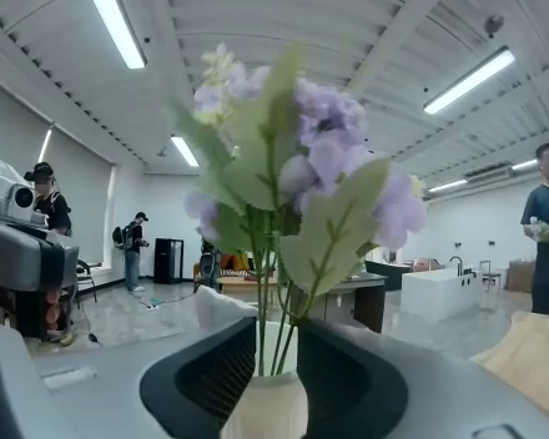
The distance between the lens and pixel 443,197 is 396.3cm.
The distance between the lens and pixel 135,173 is 386.8cm.
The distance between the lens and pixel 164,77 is 174.9cm.
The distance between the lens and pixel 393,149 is 320.3cm.
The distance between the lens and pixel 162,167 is 433.8cm.
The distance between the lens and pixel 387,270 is 364.7cm.
